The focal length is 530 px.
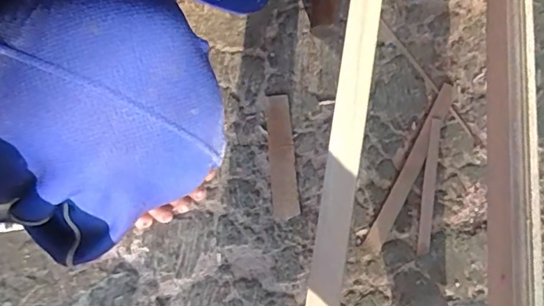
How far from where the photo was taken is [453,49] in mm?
669

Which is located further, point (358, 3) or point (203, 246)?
point (203, 246)

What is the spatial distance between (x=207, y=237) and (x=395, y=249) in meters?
0.212

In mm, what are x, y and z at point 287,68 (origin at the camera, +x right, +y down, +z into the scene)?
(19, -105, 660)

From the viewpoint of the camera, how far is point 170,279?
0.586 meters

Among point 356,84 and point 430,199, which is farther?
point 430,199

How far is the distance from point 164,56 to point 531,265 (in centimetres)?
37.4

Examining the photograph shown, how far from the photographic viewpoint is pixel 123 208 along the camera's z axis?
268 millimetres

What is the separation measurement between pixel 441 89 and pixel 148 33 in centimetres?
49.2

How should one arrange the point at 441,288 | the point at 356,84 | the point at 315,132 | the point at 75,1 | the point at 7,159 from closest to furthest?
the point at 75,1 → the point at 7,159 → the point at 356,84 → the point at 441,288 → the point at 315,132

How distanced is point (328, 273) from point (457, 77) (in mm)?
350

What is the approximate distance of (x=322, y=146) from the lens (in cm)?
63.4

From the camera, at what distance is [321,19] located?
64.4cm

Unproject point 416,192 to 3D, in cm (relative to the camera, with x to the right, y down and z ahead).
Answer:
(16.9, 4.5, 61.1)

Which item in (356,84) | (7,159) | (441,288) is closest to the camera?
(7,159)

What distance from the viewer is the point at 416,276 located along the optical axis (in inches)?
22.85

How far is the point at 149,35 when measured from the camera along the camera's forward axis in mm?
233

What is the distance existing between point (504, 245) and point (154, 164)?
14.39 inches

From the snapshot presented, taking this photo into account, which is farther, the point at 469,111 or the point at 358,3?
the point at 469,111

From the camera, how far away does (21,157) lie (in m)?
0.250

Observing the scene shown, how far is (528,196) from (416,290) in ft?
0.550

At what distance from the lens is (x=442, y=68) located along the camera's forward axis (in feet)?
2.166

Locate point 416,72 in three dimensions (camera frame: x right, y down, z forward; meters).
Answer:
(0.180, -0.101, 0.657)
